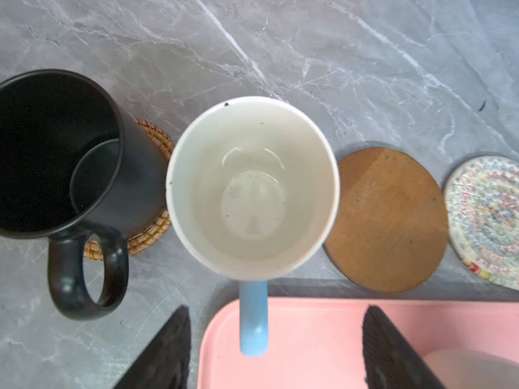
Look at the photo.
how far sideways is the light blue mug located at (x=252, y=188) from the tool tip
(in inches) left: 0.7 inches
left or right for the black mug located at (x=37, y=150) left
how far forward must the claw go to be level with the light blue mug located at (x=252, y=188)
(in inches) 5.6 inches
how far ahead along the gripper direction is the black mug located at (x=37, y=150)
(in inches) 4.4 inches
